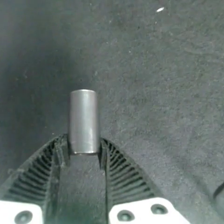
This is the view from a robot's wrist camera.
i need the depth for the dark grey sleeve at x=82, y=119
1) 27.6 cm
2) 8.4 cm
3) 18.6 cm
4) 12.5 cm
4

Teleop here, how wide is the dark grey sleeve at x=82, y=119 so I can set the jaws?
1.8 cm

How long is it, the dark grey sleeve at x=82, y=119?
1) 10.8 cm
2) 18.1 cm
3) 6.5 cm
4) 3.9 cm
4

